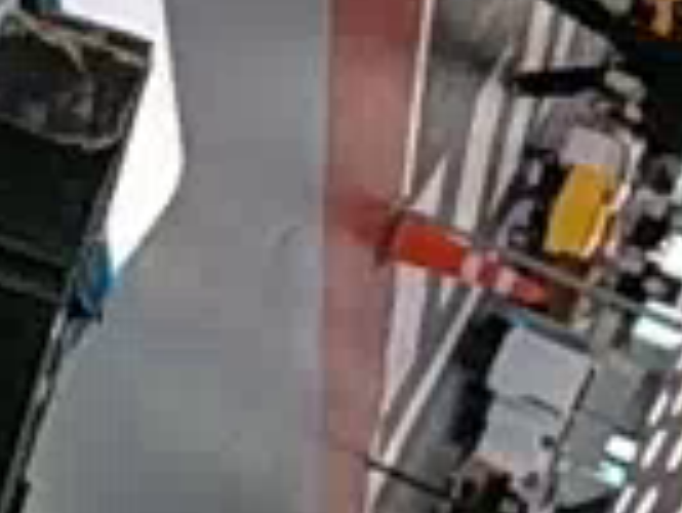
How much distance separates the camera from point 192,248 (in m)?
3.101

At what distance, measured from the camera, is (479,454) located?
9336 millimetres

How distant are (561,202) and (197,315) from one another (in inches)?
231.22

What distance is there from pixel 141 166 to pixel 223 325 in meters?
2.824

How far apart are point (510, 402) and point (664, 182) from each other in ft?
8.077

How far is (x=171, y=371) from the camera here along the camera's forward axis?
337.2 centimetres

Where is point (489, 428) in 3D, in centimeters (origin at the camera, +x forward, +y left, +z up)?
(922.2, -117.1, -136.7)

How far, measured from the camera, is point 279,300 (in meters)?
4.144

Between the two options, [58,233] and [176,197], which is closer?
[58,233]

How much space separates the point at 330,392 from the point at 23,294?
5512mm

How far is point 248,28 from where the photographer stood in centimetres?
286.0

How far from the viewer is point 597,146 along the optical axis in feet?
30.357

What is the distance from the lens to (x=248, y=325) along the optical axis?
3.919 metres

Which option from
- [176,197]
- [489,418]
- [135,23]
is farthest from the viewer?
[489,418]

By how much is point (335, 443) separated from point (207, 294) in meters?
3.094

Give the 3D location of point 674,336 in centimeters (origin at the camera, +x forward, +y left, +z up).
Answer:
(902.7, -258.7, -60.5)

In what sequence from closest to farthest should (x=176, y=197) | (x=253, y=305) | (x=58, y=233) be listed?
(x=58, y=233) < (x=176, y=197) < (x=253, y=305)

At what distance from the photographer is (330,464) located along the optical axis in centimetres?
638.6

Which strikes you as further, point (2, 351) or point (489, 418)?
point (489, 418)

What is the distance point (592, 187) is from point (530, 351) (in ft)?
4.545

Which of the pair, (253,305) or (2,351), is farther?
(253,305)

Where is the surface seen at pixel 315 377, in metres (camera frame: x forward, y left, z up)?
(5.211, 0.131, -0.550)

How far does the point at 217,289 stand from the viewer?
11.356 ft
